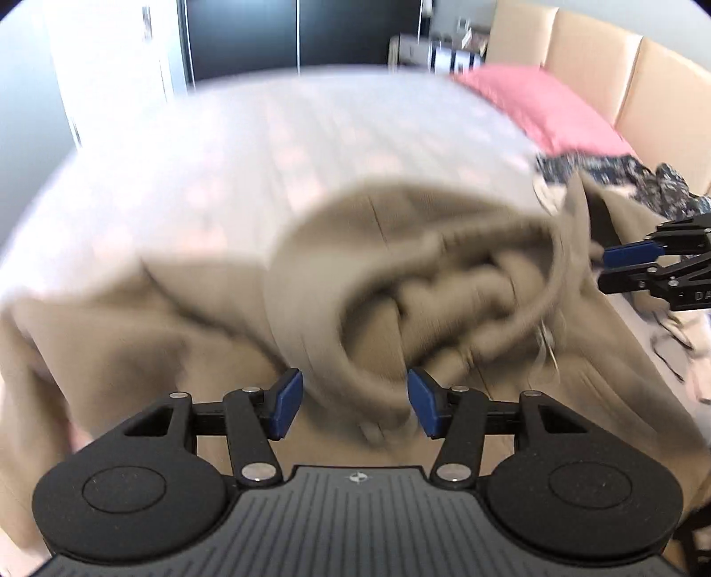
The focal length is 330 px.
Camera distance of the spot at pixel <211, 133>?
Around 0.724 meters
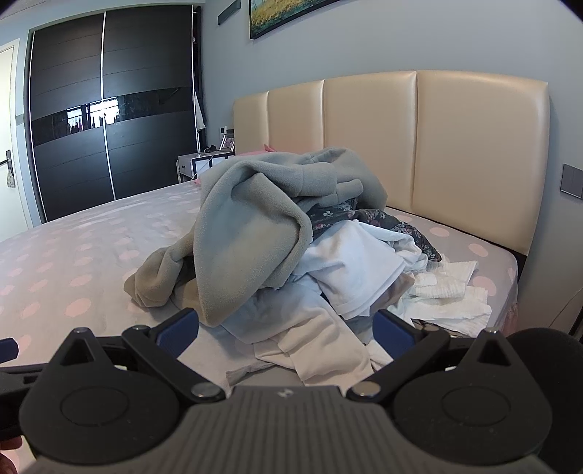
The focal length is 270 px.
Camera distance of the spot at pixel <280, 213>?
Around 0.380 meters
